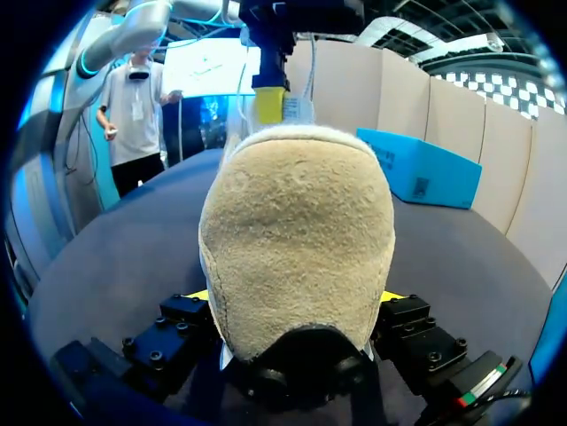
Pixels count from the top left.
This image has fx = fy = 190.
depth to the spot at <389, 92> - 1.37 meters
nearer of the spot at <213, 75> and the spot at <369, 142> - The spot at <369, 142>
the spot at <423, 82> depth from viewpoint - 1.36 meters
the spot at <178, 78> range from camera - 1.10 meters
